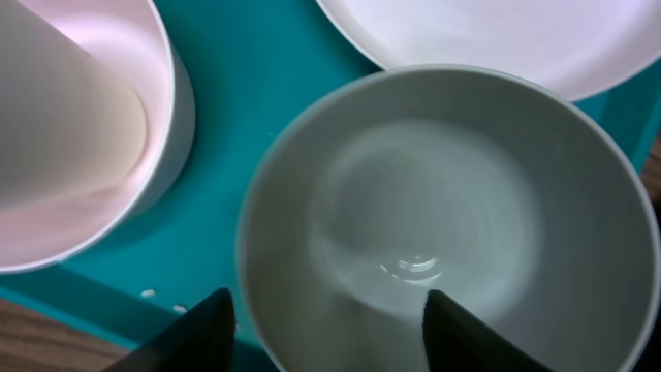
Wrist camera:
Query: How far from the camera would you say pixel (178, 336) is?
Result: Approximately 66 mm.
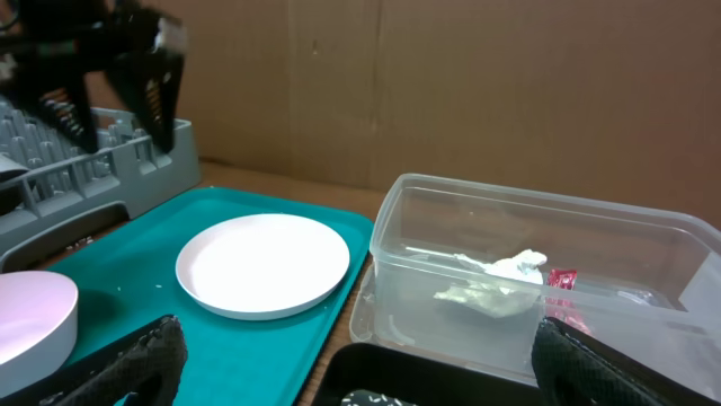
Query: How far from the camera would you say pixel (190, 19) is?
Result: Approximately 618 mm.
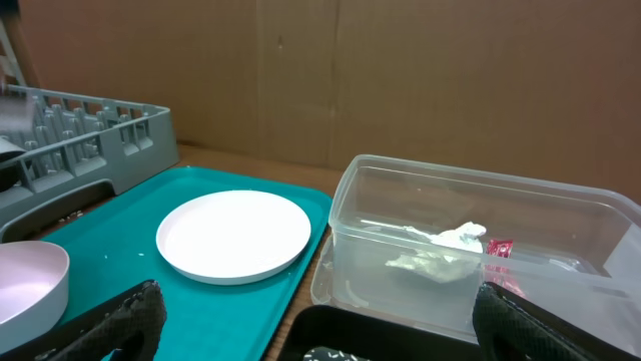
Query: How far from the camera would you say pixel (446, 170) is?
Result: Approximately 417 mm.
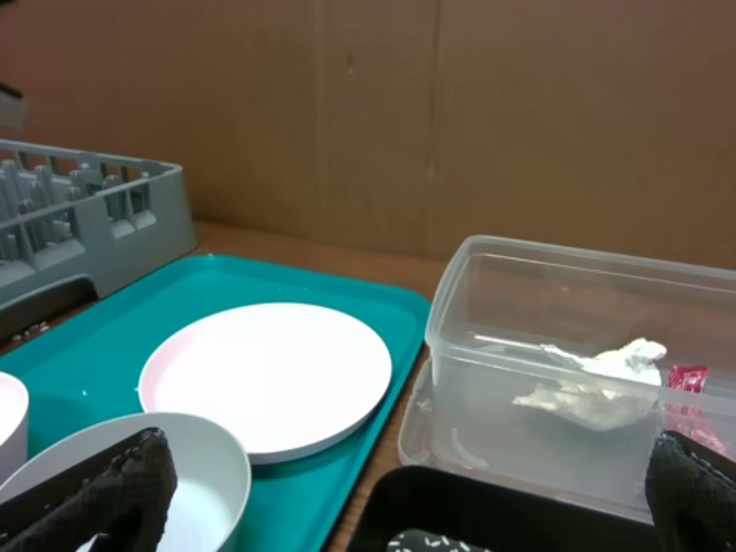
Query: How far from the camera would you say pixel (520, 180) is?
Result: Approximately 565 mm.
